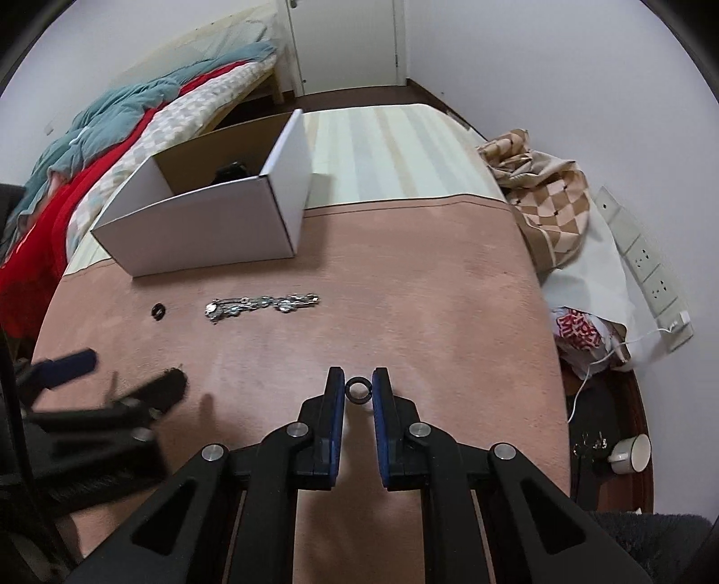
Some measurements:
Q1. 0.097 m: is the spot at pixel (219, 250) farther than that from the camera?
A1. yes

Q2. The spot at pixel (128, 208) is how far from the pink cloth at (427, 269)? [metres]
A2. About 0.282 m.

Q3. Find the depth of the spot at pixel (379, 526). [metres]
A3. 0.104 m or so.

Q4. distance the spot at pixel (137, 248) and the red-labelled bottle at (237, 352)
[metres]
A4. The camera can't see the red-labelled bottle from here.

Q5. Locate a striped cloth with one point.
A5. (386, 152)

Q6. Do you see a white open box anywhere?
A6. yes

